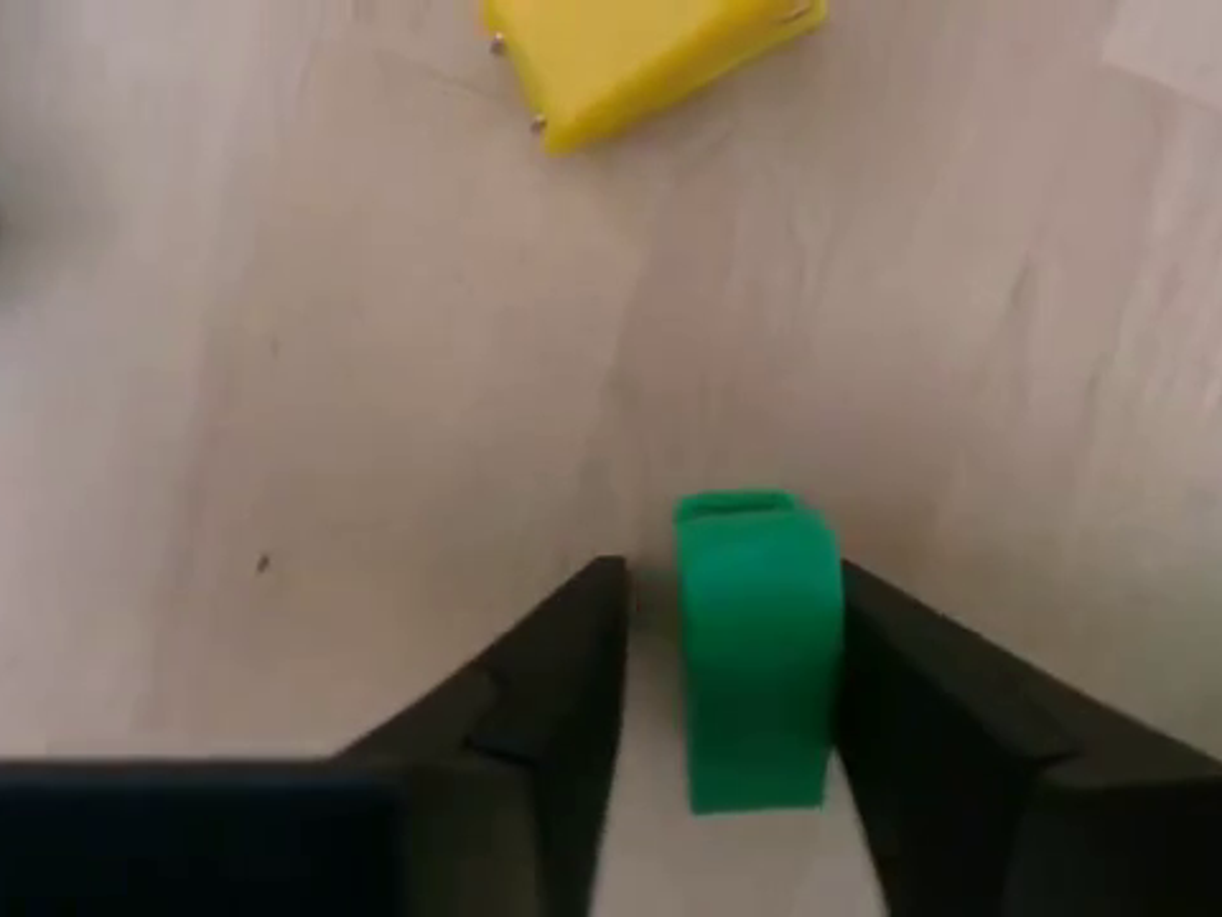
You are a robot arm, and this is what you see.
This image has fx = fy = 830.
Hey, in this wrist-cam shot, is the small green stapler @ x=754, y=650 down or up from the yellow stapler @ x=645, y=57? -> down
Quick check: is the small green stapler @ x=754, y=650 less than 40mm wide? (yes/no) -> Yes.
